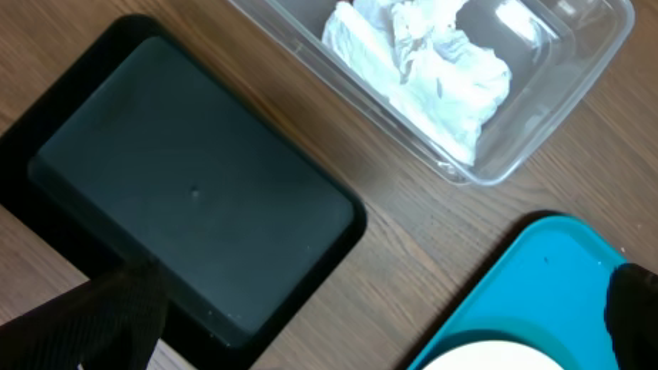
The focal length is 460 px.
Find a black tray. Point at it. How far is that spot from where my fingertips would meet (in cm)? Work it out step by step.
Where the fingertips would meet: pixel (385, 281), depth ≈ 9.5 cm
Black tray: pixel (141, 171), depth ≈ 40.4 cm
Forward = object depth − fingertip depth = 40.4 − 9.5 = 30.9 cm
Right of the fingertips ≈ -21.7 cm
Down from the fingertips ≈ 1.3 cm
Straight-line distance = √(forward² + right² + down²) = √(30.9² + (-21.7)² + 1.3²) = 37.8 cm
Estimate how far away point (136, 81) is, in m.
0.41
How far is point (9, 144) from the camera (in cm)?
38.9
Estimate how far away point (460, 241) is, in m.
0.43
